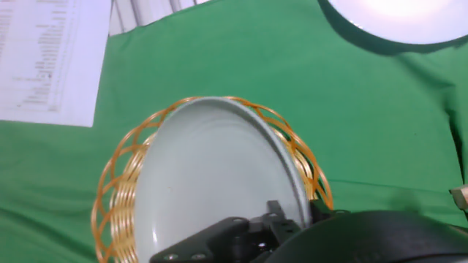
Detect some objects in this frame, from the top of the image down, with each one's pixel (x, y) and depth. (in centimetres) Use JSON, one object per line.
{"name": "white round plate", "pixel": [406, 21], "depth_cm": 34.0}
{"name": "white round plate", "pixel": [213, 160], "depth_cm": 21.4}
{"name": "wicker basket", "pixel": [113, 204], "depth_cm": 32.4}

